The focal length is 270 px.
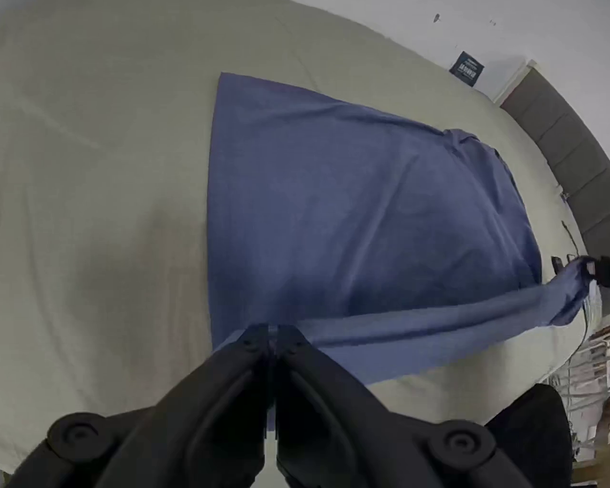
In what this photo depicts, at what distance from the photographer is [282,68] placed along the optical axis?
0.381m

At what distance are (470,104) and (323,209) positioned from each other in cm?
88.8

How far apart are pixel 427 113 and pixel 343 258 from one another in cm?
46.5

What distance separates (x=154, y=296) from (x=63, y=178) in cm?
14.8

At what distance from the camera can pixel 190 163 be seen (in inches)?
9.49

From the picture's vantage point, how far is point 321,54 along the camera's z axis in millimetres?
466

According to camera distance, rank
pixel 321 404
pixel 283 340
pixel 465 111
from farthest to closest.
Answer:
pixel 465 111 > pixel 283 340 > pixel 321 404

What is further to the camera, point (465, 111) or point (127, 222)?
point (465, 111)

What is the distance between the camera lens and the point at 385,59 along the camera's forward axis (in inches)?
24.38

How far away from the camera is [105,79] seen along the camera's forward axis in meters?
0.238

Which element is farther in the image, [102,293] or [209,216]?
[209,216]

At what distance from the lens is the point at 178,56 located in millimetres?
305

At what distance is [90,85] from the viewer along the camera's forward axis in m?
0.225

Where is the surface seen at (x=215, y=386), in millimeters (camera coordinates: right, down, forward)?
(-25, 42, 70)

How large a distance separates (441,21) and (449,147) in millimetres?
859

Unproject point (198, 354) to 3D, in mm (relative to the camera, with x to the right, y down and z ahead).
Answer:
(-76, 84, 181)

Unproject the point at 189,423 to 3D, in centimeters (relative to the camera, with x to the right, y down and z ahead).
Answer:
(-2.7, 4.5, 5.4)

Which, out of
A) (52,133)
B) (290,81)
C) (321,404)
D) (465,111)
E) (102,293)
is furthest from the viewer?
(465,111)

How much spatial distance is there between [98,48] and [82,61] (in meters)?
0.046

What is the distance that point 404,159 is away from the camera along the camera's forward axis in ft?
1.254

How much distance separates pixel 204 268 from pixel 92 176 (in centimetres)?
14.1

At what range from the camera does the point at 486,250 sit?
0.377m

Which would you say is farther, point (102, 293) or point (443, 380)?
point (443, 380)
